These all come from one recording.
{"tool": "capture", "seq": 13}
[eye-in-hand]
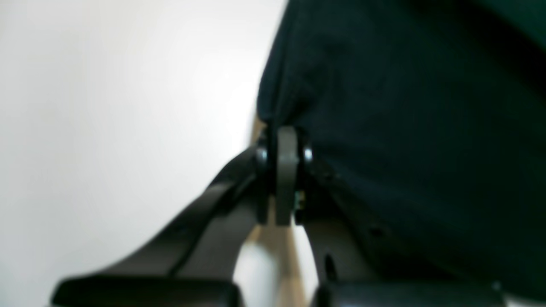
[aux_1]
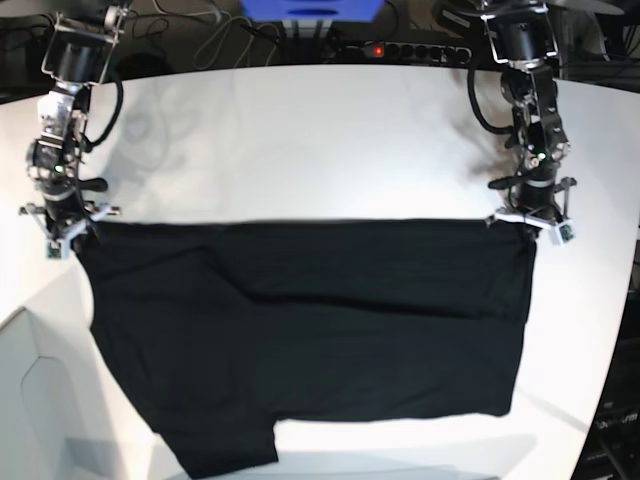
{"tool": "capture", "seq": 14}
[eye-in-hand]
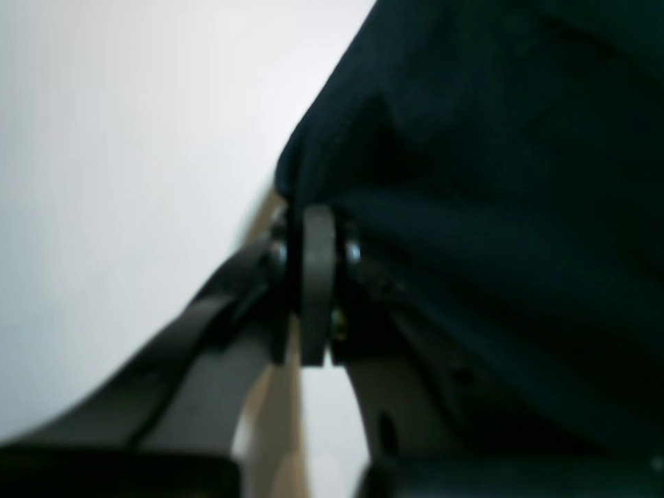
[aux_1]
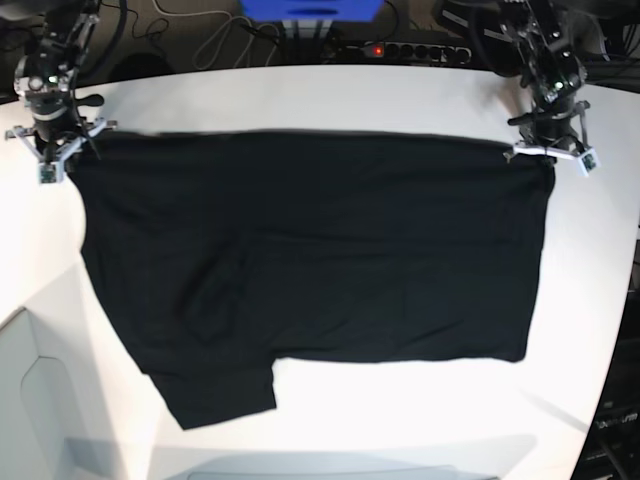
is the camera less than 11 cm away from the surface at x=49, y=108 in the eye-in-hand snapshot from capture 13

No

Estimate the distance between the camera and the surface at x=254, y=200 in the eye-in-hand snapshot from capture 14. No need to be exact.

15 cm

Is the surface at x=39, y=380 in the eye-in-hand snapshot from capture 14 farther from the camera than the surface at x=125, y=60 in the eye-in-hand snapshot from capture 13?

No

